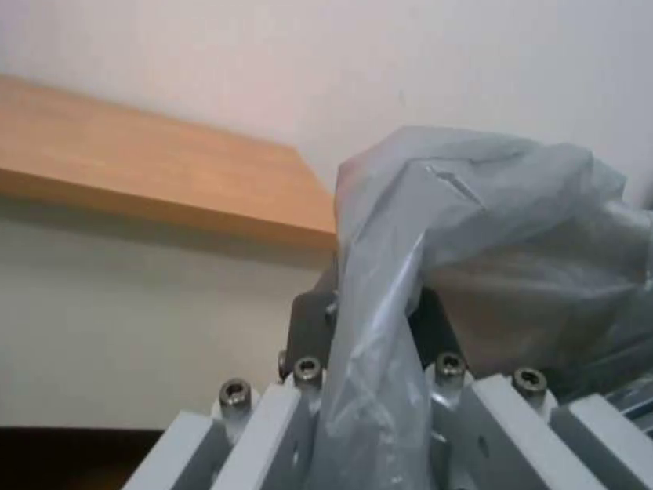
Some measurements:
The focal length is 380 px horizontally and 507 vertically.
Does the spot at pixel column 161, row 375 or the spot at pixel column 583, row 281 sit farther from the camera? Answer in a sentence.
Of the spot at pixel column 161, row 375 and the spot at pixel column 583, row 281, the more distant from the viewpoint is the spot at pixel column 161, row 375.
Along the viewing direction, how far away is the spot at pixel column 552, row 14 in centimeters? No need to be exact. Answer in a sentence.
The range from the camera to the spot at pixel column 552, row 14 is 69 cm.
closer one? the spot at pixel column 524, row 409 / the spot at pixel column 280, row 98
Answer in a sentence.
The nearer to the camera, of the spot at pixel column 524, row 409 and the spot at pixel column 280, row 98, is the spot at pixel column 524, row 409.
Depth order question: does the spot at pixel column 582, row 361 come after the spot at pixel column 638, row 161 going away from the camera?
no
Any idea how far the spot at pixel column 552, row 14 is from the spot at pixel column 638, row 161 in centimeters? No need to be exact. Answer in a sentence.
The distance separating the spot at pixel column 552, row 14 and the spot at pixel column 638, row 161 is roughly 36 cm.
